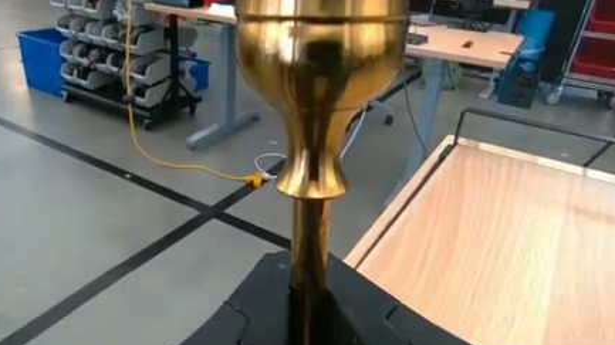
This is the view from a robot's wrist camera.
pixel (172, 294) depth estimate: 5.1 feet
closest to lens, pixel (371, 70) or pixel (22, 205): pixel (371, 70)
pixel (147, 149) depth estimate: 8.3 feet
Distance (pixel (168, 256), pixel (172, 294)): 0.7 feet
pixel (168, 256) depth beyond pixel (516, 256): 4.8 feet
